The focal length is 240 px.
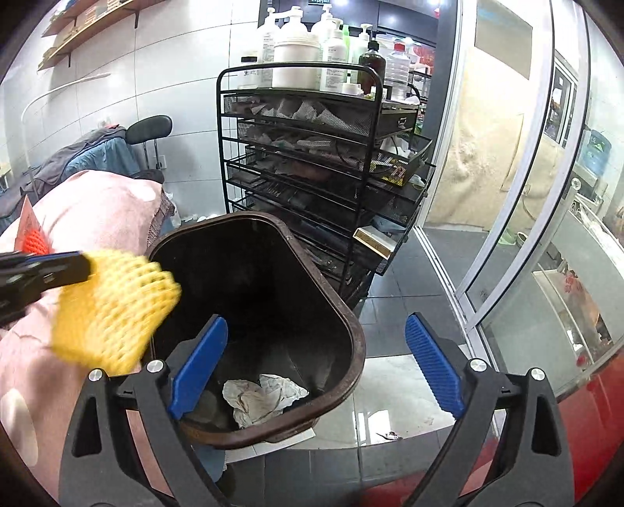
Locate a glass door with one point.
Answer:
[507, 195]

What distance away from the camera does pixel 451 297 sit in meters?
1.06

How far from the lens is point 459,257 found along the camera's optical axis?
1.32 meters

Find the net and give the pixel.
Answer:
(113, 308)

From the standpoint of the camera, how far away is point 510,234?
750mm

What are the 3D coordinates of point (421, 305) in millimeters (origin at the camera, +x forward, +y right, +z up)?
(1042, 494, -251)

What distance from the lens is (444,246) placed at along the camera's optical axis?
1389mm

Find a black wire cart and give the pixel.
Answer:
(304,156)

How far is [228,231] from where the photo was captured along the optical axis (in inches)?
14.05

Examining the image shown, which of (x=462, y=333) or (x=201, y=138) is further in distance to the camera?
(x=201, y=138)

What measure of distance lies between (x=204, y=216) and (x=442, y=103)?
158.3cm

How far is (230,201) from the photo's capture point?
30.14 inches

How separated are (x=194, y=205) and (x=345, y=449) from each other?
1489 millimetres

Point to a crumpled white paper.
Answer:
(261, 398)

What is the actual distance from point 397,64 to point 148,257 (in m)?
0.70

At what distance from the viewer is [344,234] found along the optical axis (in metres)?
0.55

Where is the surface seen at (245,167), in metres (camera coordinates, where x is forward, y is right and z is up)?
(0.635, -0.203, 0.243)

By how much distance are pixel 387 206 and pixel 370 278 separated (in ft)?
1.69

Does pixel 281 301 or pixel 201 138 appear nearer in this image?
pixel 281 301

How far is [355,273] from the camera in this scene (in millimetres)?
671

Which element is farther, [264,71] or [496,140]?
[496,140]
